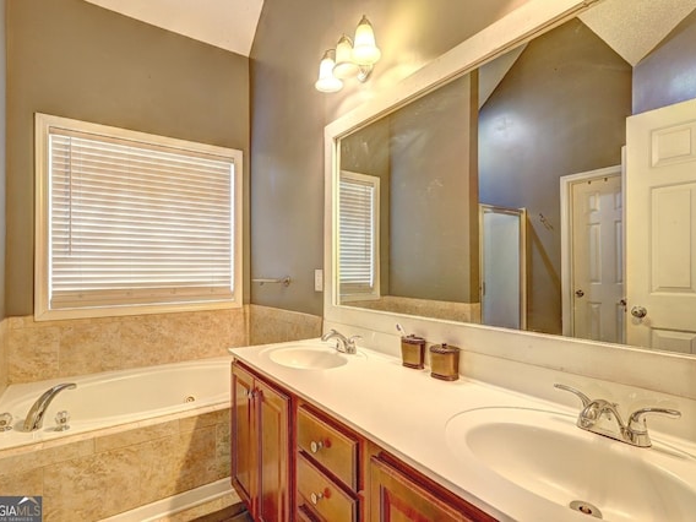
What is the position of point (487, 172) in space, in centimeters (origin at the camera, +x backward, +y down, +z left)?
(-138, -34, -53)

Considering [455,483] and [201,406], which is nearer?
[455,483]

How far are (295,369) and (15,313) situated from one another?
6.40ft

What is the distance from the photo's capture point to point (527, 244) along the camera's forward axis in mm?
1231

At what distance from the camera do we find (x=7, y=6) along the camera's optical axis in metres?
2.25

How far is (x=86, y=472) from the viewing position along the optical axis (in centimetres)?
172

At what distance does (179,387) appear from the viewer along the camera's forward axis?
2.67 metres

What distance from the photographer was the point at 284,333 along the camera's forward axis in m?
2.53

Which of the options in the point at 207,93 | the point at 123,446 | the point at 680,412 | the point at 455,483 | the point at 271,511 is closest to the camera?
the point at 455,483

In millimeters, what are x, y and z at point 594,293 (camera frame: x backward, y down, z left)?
(-1032, 93, -708)

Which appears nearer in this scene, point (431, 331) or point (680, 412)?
point (680, 412)

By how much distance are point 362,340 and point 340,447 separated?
0.84m

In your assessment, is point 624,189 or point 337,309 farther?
point 337,309

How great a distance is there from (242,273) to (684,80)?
282cm

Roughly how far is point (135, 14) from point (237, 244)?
175cm

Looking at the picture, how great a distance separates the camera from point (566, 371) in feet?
3.30

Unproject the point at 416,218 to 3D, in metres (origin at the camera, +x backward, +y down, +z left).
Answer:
(-1.70, -0.20, -0.32)

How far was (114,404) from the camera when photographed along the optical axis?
242 centimetres

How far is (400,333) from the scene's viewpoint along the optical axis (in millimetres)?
1600

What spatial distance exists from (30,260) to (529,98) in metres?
2.83

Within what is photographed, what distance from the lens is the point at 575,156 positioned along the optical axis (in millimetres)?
1092

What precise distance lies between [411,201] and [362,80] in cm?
69

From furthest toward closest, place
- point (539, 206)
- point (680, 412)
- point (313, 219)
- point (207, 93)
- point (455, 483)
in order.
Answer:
point (207, 93) > point (313, 219) > point (539, 206) > point (680, 412) > point (455, 483)
